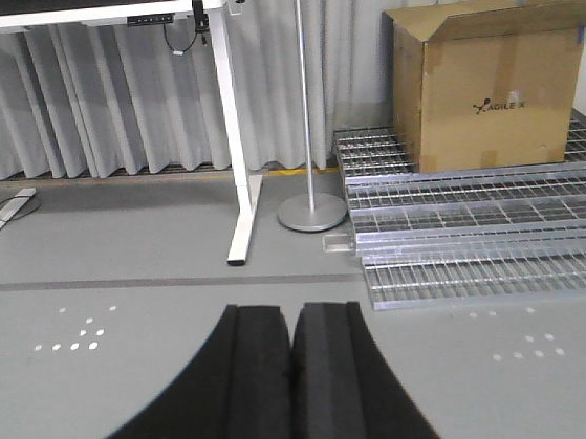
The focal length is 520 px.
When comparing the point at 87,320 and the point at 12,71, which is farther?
the point at 12,71

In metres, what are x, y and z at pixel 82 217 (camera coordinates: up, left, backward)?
(0.009, 0.865, -2.131)

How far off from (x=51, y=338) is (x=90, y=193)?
0.967 m

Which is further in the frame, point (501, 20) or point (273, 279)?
point (273, 279)

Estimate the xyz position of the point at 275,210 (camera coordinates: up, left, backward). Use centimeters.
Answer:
(3.8, 7.1, -206.2)

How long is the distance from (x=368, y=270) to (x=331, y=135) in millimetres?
871

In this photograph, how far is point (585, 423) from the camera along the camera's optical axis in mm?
1136

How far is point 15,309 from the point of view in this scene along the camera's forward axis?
163.9 centimetres

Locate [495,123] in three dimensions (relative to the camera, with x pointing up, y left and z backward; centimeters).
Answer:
(31.1, -65.0, -166.9)

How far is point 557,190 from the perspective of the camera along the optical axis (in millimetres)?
1699

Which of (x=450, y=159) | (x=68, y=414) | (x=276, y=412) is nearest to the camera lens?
(x=276, y=412)

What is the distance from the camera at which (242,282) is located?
5.462 feet

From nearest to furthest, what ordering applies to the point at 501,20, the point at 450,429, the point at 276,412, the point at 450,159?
the point at 276,412, the point at 450,429, the point at 501,20, the point at 450,159

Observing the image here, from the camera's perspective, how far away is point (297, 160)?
7.702 feet

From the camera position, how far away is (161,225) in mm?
2019

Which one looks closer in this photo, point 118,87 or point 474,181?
point 474,181

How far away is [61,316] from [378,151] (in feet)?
4.064

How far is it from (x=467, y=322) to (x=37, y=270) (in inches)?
56.11

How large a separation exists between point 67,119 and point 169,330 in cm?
126.4

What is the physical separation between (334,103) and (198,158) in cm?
67.1

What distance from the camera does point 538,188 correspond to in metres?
1.720

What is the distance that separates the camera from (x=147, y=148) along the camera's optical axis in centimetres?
230.2

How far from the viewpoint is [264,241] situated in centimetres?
186.3
